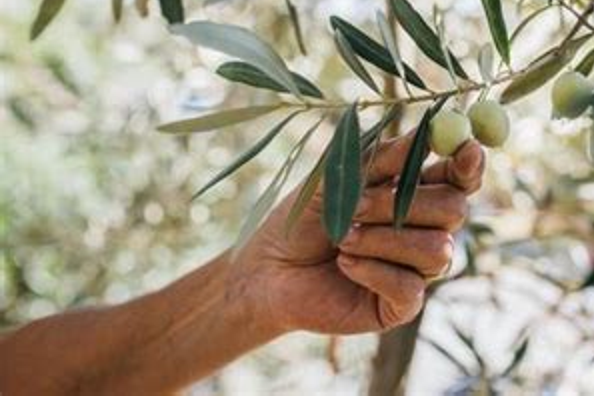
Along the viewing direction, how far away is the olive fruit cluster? 978 millimetres
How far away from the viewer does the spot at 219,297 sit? 1381 millimetres
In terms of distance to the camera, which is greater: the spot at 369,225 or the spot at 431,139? the spot at 369,225
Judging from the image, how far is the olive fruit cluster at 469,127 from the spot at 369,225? 176 millimetres
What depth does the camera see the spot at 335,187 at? 902 millimetres
